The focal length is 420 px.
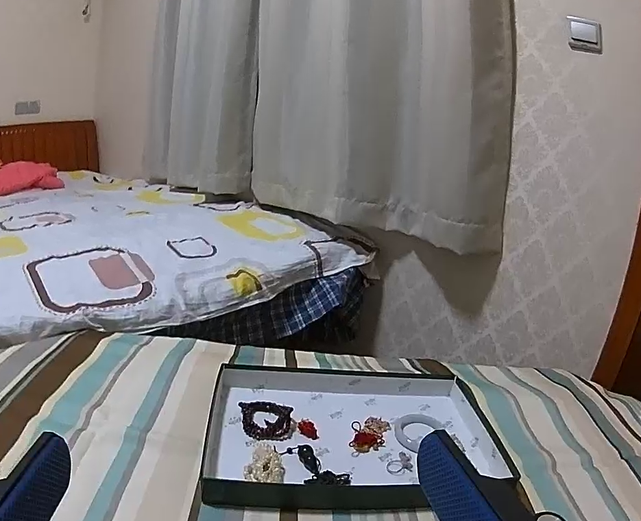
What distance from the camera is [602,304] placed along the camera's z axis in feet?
2.82

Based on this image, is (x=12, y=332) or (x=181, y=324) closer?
(x=12, y=332)

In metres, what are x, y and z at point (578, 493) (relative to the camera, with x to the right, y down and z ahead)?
(0.329, 0.258, 0.384)

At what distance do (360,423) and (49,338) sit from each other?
1.651 feet

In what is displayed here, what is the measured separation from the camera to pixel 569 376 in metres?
0.70

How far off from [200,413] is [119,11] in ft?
8.85

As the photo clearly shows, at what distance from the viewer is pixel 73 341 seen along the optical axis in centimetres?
58.1

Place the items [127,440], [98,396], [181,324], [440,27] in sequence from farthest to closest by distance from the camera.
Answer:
[440,27], [181,324], [98,396], [127,440]

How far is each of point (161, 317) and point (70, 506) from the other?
51.5cm

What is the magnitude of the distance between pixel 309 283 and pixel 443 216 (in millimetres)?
383

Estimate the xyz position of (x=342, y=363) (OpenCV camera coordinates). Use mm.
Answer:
(37, 160, 652)

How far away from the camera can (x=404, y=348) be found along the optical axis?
125.0 centimetres

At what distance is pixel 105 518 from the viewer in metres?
0.28

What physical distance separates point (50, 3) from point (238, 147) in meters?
1.99

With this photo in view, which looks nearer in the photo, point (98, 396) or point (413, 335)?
point (98, 396)

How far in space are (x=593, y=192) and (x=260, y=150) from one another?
3.438 feet

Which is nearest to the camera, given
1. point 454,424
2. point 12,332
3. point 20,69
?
point 454,424

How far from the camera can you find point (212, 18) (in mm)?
1417

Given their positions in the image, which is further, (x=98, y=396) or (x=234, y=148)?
(x=234, y=148)

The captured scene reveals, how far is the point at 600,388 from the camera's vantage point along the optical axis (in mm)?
661

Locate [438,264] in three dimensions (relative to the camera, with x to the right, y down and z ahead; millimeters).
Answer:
(327, 4, 1143)

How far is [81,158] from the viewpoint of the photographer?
2.41 meters

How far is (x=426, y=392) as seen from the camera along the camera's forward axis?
0.56 m
